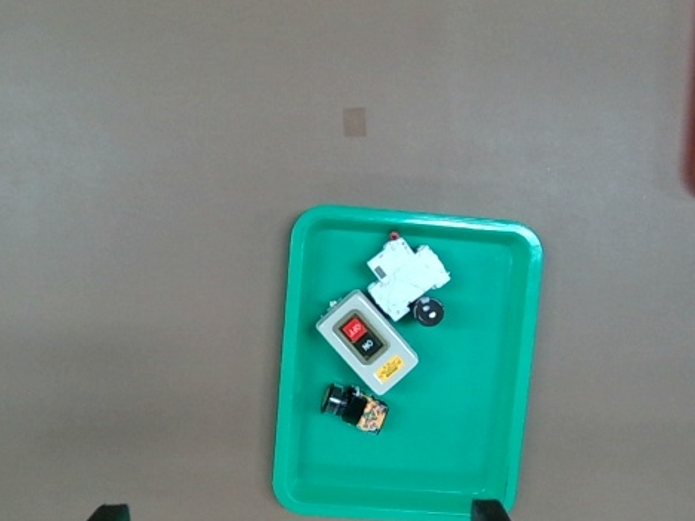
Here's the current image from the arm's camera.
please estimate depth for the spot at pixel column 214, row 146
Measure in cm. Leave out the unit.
61.0
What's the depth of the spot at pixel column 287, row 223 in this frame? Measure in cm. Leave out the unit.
61.7
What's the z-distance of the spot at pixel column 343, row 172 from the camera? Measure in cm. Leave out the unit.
61.8
